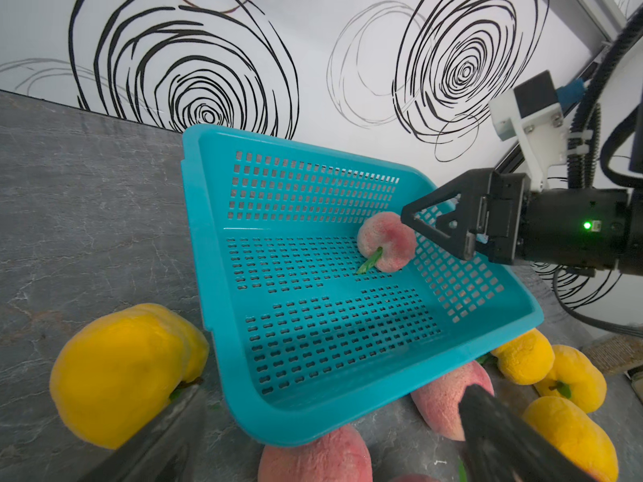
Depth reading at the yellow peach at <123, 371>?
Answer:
141mm
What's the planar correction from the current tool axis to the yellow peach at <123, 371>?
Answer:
109mm to the left and 32mm down
